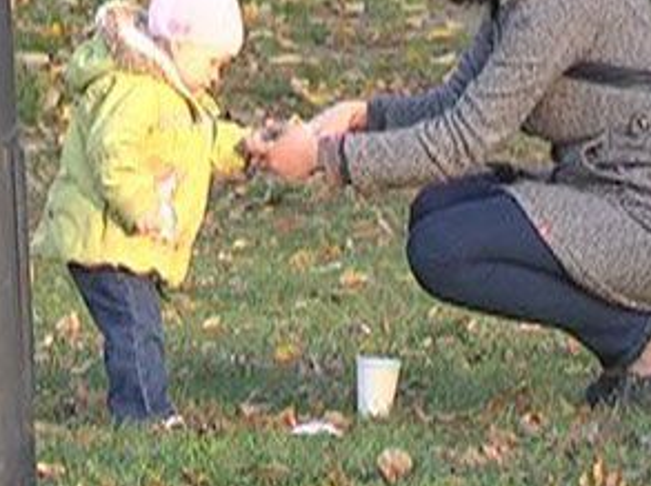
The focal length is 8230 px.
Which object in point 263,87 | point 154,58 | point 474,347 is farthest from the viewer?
point 263,87

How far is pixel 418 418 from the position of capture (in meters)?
15.9

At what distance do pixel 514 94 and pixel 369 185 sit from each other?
0.32 meters

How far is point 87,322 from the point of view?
18815mm

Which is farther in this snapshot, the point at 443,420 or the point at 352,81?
the point at 352,81

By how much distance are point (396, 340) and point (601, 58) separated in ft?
9.23

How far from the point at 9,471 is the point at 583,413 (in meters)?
4.63

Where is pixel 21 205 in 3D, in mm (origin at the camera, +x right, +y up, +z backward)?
(-418, 52, -11304)

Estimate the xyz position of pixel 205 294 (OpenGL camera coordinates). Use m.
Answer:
(-0.29, -0.12, -19.88)

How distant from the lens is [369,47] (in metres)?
27.1

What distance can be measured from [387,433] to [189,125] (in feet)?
2.24

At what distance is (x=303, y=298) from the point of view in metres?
19.6

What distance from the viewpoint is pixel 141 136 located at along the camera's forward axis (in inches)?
597

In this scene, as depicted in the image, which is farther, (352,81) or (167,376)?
(352,81)

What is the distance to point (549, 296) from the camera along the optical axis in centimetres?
1565

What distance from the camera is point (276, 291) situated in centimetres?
1988

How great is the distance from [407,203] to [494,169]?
6.85 metres

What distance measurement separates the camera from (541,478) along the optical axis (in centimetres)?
1418

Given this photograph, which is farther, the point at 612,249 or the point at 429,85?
the point at 429,85

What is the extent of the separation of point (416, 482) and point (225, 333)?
437 cm

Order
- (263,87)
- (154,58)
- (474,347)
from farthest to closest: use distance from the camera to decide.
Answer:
(263,87) → (474,347) → (154,58)

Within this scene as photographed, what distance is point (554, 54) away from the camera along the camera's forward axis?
15193 millimetres

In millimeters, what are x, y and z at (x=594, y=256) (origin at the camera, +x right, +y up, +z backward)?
(506, -25, -15495)
